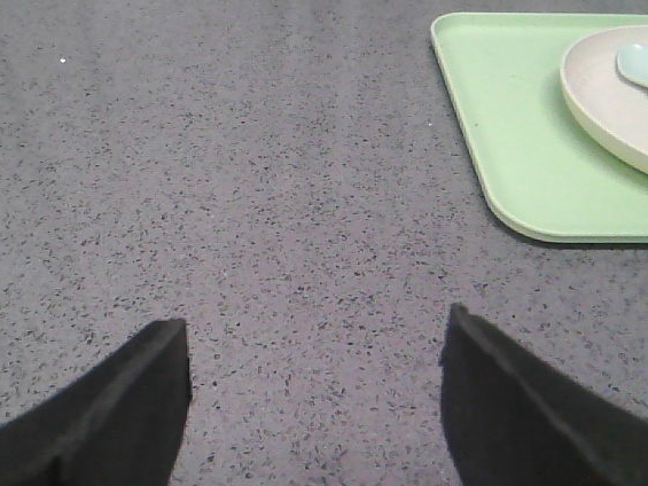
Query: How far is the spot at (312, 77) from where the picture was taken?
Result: I'd say 43.4 cm.
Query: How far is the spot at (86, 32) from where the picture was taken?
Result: I'd say 46.8 cm.
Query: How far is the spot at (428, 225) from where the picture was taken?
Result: I'd say 32.7 cm.
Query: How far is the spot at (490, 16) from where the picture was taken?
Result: I'd say 49.0 cm.
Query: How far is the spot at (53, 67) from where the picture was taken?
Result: I'd say 43.0 cm.
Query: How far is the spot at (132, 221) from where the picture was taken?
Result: I'd say 32.0 cm.
